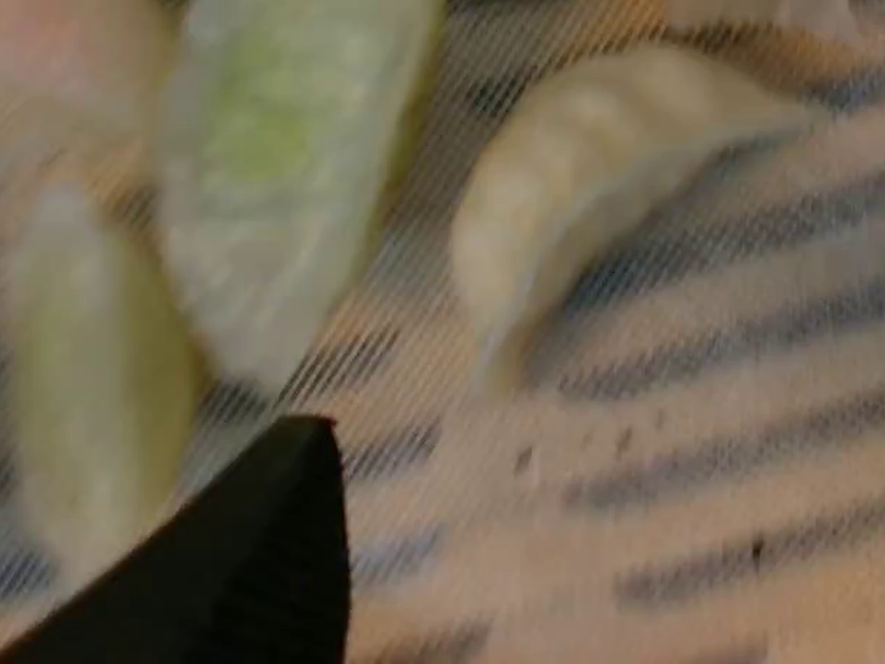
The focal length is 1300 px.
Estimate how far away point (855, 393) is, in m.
0.17
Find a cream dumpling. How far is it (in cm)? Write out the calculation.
Location: (581, 167)
Opposite edges: (453, 293), (726, 64)
Apparent span = sqrt((726 - 453)^2 + (293 - 64)^2) = 356 px
Physical span: about 4.7 cm
Distance = focal length * physical span / apparent span = 1300 * 4.7 / 356 = 17.2 cm
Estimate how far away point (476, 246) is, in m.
0.17
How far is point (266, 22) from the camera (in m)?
0.16
